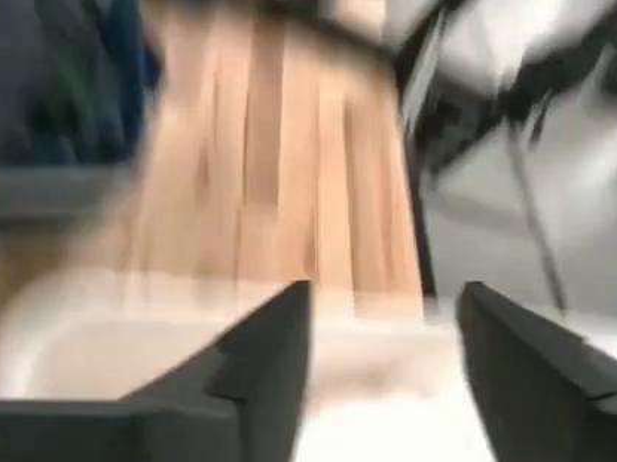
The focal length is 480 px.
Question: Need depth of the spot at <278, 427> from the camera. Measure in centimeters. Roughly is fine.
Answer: 8 cm

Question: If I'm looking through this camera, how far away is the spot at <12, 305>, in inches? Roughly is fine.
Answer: 14 in

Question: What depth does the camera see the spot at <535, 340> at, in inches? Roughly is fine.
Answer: 3 in

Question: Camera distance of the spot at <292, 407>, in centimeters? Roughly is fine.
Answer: 9 cm

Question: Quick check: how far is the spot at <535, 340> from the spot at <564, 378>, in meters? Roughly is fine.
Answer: 0.01 m

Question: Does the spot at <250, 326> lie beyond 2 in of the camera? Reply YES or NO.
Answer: YES

